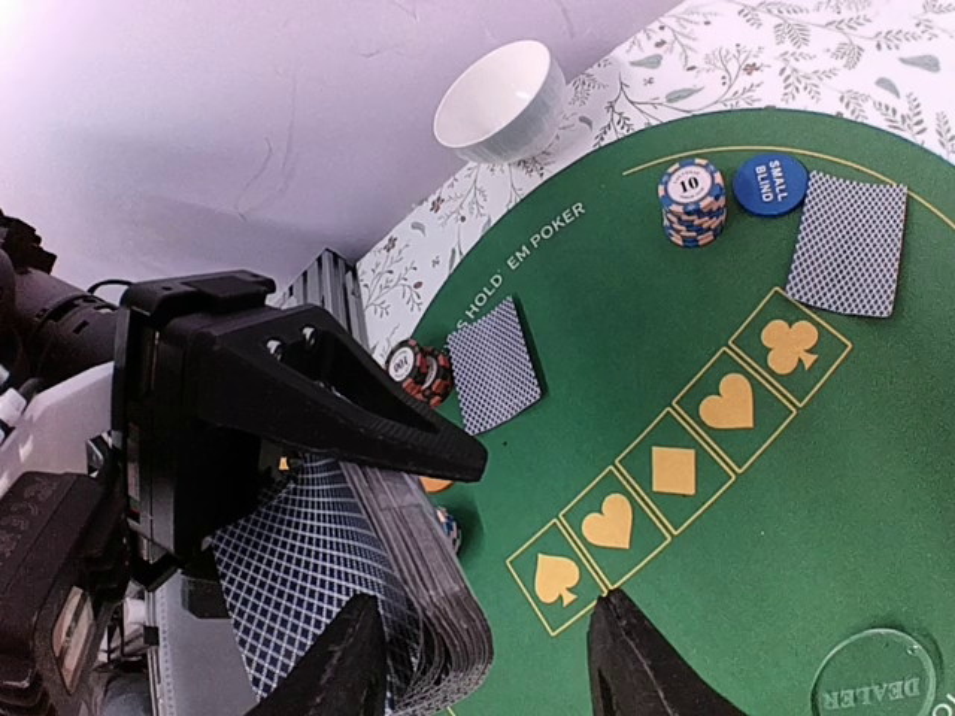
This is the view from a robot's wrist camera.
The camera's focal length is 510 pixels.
If the gripper closed right now aiming at the blue disc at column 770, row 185, on which side of the gripper, from the camera's view, would the blue disc be left behind, left or right?
[a] right
[b] left
a
If this photo were printed as a transparency, would the blue disc appear on the right or left when viewed face-down?
[a] right
[b] left
b
